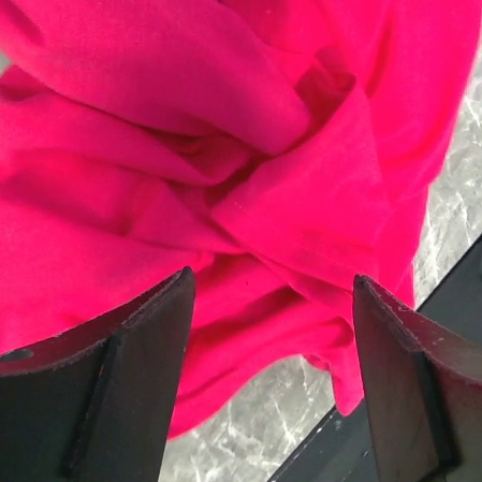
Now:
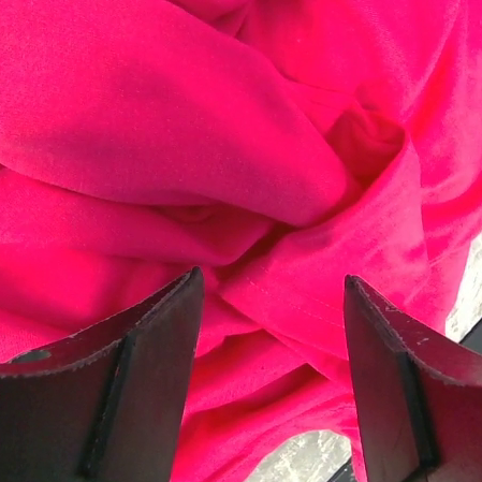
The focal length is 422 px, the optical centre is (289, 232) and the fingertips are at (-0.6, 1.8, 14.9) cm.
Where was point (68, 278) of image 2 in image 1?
[88, 184]
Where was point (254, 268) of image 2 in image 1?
[238, 194]
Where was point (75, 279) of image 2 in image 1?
[94, 186]
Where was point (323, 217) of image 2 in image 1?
[291, 147]
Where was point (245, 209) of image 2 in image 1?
[228, 140]
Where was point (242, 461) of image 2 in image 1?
[231, 374]
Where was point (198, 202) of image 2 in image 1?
[192, 131]
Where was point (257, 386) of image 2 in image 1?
[242, 304]
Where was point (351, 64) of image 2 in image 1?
[311, 29]
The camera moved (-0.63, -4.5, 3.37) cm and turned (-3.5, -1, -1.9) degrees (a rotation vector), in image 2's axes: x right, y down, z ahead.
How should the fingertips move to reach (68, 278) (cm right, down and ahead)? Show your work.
In image 1: (88, 184)
Lens distortion: small
Corrected for the turn = (88, 184) rotated by (3.5, 1, 1.9) degrees = (97, 152)
Parallax in y = 152 - 278 = -126 px
Pixels from centre = 152 - 232 = -80 px
Depth = (focal length * move down - pixels from centre * move ahead) / parallax = (422 * (-4.5) - (-80) * 3.37) / (-126) = (-1899 - (-269.6)) / (-126) = -1629.4 / (-126) = 12.9 cm
Right of the camera = (x - centre x) * depth / focal length = (68 - 289) * 12.9 / 422 = -6.8 cm
Down from the camera = (y - centre y) * depth / focal length = (278 - 232) * 12.9 / 422 = 1.4 cm
From the fingertips = (right, down, depth) - fingertips = (-6.8, 1.4, 12.9) - (-0.6, 1.8, 14.9) = (-6.2, -0.4, -2.0) cm
If I closed now, would that point be between the fingertips? no
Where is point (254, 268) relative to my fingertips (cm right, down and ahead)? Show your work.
In image 1: (238, 194)
Lens distortion: small
Corrected for the turn = (238, 194) rotated by (3.5, 1, 1.9) degrees = (247, 166)
Parallax in y = 166 - 268 = -102 px
Pixels from centre = 166 - 232 = -66 px
Depth = (focal length * move down - pixels from centre * move ahead) / parallax = (422 * (-4.5) - (-66) * 3.37) / (-102) = (-1899 - (-222.42)) / (-102) = -1676.58 / (-102) = 16.4 cm
Right of the camera = (x - centre x) * depth / focal length = (254 - 289) * 16.4 / 422 = -1.4 cm
Down from the camera = (y - centre y) * depth / focal length = (268 - 232) * 16.4 / 422 = 1.4 cm
From the fingertips = (right, down, depth) - fingertips = (-1.4, 1.4, 16.4) - (-0.6, 1.8, 14.9) = (-0.8, -0.4, 1.5) cm
If I closed now, would that point be between the fingertips? maybe
